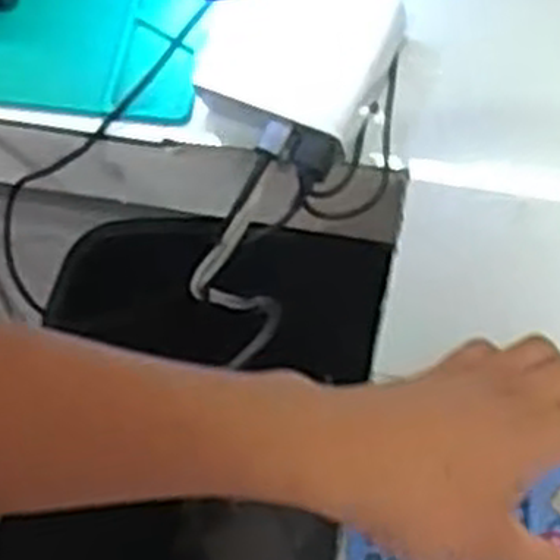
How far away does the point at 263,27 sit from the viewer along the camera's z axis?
1.994ft

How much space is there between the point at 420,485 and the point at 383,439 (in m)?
0.02

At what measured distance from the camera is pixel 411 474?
422 mm

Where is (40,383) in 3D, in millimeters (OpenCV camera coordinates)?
(-83, 36, 397)

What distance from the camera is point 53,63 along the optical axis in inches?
24.85

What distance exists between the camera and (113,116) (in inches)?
24.17

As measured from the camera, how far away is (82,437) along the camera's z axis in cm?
40.2

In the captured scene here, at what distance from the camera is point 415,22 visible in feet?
2.04

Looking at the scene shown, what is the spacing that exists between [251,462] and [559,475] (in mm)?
170

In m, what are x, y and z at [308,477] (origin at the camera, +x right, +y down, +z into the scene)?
(0.012, 0.075, 0.421)

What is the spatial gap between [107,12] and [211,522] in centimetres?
61.6

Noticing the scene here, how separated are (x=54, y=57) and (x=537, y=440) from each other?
1.165 feet

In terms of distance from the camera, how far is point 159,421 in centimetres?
40.9

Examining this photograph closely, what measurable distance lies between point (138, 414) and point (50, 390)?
1.27 inches

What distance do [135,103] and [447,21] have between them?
0.614 ft

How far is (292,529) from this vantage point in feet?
4.03

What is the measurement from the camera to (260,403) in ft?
1.39

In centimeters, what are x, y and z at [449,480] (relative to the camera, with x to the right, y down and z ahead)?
(6.7, 7.8, 42.6)
